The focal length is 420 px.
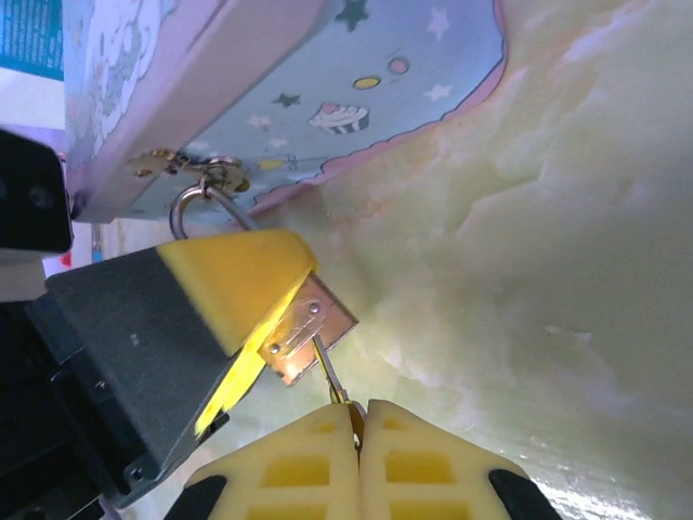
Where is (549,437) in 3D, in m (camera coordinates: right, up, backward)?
(0.048, -0.043, -0.101)

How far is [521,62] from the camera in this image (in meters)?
0.107

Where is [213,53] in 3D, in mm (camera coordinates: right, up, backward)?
(-26, 40, -80)

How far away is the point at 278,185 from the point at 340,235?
3.2cm

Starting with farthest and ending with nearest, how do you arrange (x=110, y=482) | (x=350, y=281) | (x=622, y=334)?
(x=350, y=281) → (x=110, y=482) → (x=622, y=334)

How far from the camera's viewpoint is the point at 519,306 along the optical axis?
0.107 meters

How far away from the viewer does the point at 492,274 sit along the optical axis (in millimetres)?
113

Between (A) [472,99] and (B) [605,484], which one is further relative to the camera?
(A) [472,99]

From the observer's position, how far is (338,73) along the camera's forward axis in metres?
0.094

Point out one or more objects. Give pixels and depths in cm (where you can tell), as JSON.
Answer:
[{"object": "key", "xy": [328, 373]}, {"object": "padlock", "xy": [311, 325], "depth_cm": 12.8}]

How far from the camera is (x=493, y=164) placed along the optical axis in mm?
113

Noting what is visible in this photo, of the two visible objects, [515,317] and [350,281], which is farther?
[350,281]

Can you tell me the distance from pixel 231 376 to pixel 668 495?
10.1 cm

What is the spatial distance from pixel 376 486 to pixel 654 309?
0.222 ft

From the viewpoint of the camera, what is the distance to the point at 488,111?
11.4 centimetres

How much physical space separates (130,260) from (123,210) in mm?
73

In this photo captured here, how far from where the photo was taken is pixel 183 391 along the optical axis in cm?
10.7

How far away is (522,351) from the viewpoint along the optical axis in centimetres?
10.6
